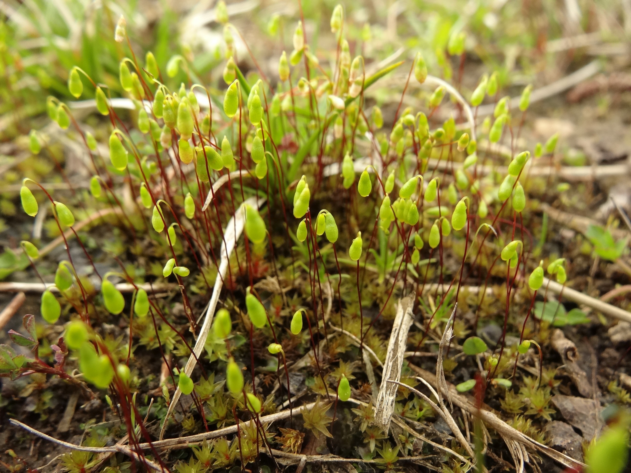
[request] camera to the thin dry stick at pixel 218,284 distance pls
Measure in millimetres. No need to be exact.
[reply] 45 mm.
